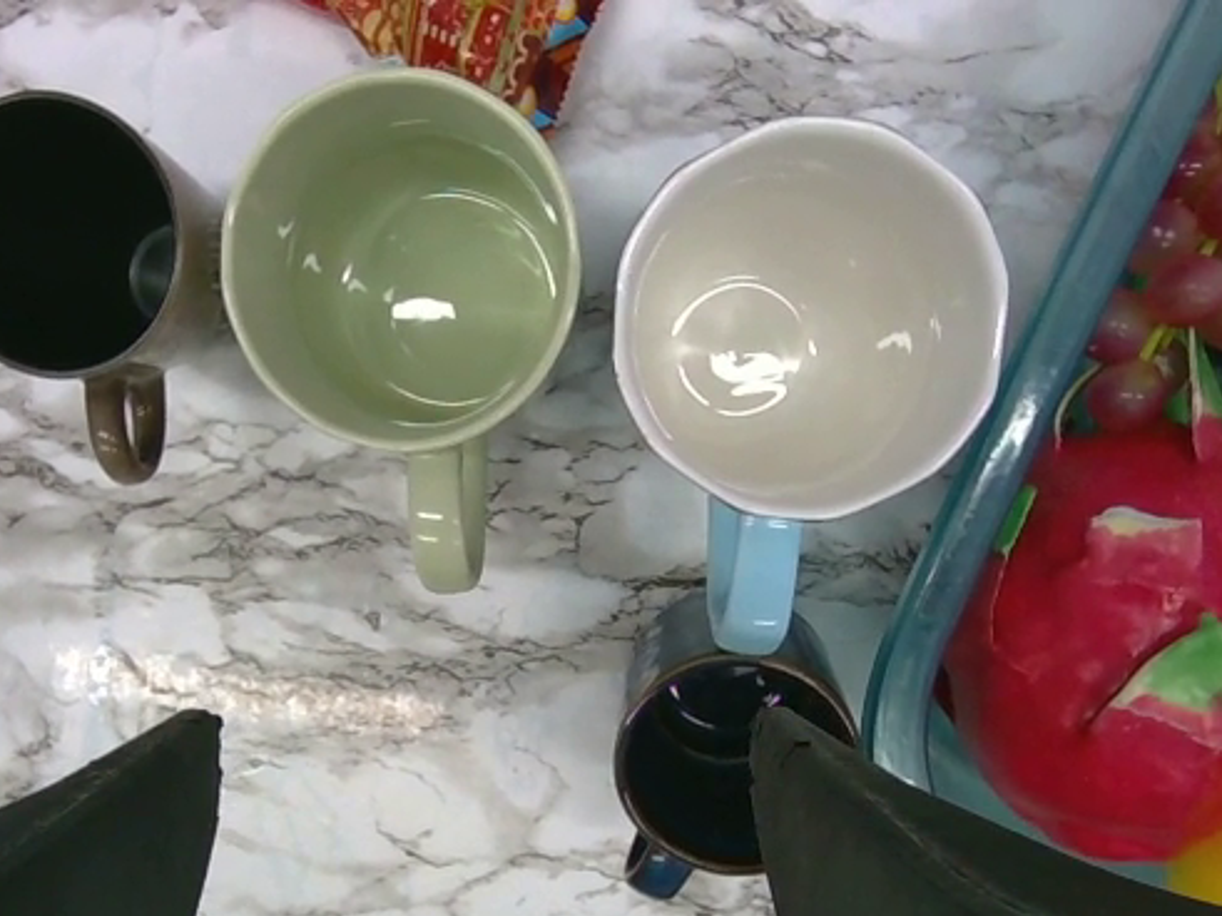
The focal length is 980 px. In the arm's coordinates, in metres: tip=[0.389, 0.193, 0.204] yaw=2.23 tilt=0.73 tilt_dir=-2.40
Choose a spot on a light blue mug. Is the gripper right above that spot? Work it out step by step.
Light blue mug: pixel (810, 297)
Where the gripper would land: (547, 579)
Offset right in the image ~ 0.078 m
Offset up in the image ~ 0.085 m
Image right, in the arm's axes = (cos(yaw), sin(yaw)) = (cos(2.23), sin(2.23)) = (-0.612, 0.790)
Image up, in the arm's axes = (-sin(yaw), cos(yaw)) = (-0.790, -0.612)
Move = offset right * image right + offset up * image up = 0.078 * (-0.612, 0.790) + 0.085 * (-0.790, -0.612) = (-0.115, 0.010) m
Target = tip + move = (0.389, 0.193) + (-0.115, 0.010) = (0.274, 0.203) m
Length of the move = sqrt((-0.115)**2 + 0.010**2) = 0.115 m
Lined up (within 0.02 m)? 0.115 >= 0.02, so no
